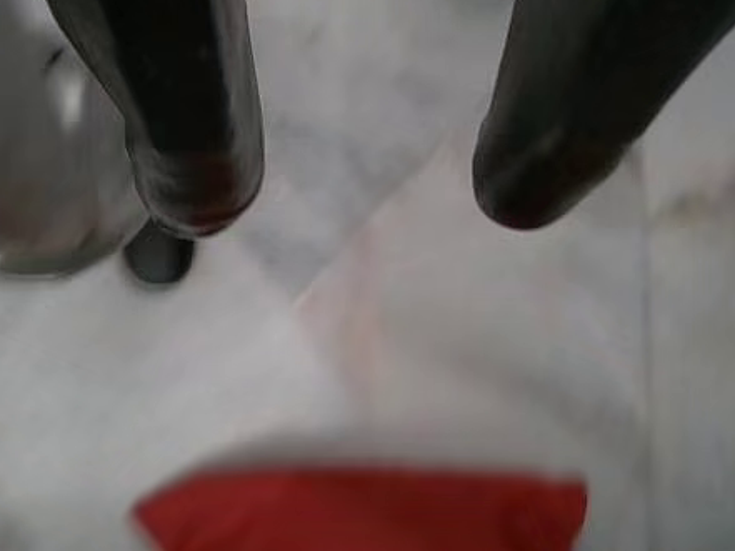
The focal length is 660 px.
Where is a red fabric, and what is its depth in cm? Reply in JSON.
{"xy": [265, 535], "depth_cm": 48.2}
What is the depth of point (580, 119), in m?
0.072
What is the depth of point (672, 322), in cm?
68.5
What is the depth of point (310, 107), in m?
0.634
